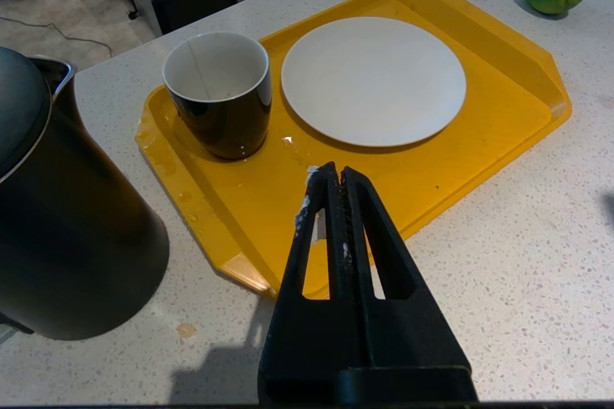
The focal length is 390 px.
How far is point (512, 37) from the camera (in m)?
0.461
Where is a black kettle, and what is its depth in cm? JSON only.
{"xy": [41, 243], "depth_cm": 21.9}
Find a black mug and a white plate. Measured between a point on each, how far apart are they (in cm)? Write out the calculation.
Black mug: at (217, 65), depth ≈ 37.6 cm
White plate: at (373, 80), depth ≈ 45.3 cm
Gap across the image ≈ 16.3 cm
Depth gap = 45.3 − 37.6 = 7.7 cm
Total distance = √(gap across the image² + depth gap²) = √(16.3² + 7.7²) = 18.0 cm
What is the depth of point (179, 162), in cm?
36.7
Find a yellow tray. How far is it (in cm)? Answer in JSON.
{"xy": [235, 197], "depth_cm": 38.0}
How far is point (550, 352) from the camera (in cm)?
30.7
